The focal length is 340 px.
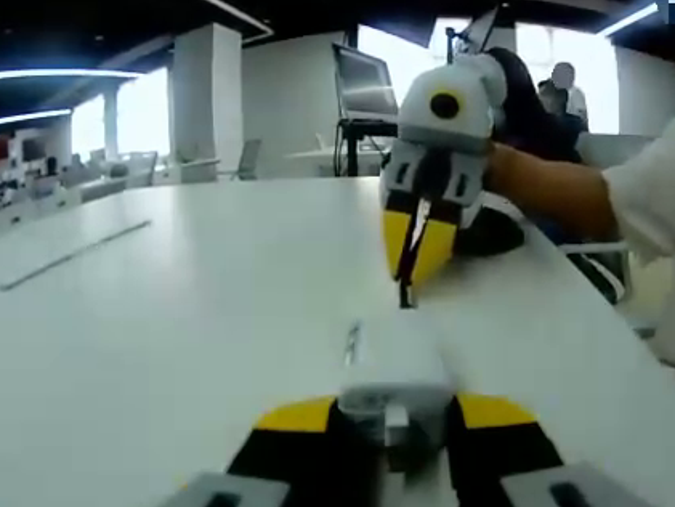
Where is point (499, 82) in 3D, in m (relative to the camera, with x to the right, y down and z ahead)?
(0.124, -0.136, 0.221)

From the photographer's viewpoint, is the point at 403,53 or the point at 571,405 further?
the point at 403,53

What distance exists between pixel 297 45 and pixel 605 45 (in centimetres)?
481.8

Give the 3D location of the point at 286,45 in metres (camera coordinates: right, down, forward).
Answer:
(-0.908, -3.180, 4.523)

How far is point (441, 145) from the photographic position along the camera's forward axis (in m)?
0.250

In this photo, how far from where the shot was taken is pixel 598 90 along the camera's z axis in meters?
3.465

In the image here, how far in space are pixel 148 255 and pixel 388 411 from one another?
0.346m

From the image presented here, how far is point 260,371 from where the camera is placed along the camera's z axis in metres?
0.156

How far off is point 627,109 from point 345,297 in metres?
5.832

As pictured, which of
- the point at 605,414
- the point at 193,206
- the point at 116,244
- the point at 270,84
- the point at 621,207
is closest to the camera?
the point at 605,414

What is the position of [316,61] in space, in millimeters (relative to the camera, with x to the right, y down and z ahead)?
(-398, -2836, 4491)

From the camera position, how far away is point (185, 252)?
0.342 metres

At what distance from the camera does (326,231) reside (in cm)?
38.2

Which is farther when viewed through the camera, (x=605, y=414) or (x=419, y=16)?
(x=419, y=16)

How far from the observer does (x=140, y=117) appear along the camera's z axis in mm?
5048

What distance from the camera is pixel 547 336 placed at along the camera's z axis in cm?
15.4

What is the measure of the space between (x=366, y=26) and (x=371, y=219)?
77.6 cm

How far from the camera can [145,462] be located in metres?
0.097

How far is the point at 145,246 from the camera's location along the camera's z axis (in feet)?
1.243

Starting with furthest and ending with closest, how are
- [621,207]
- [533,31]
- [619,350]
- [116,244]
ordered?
[533,31], [116,244], [621,207], [619,350]

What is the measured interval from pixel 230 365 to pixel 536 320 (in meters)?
0.171

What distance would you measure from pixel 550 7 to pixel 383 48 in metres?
2.536

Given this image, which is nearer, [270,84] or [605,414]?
[605,414]
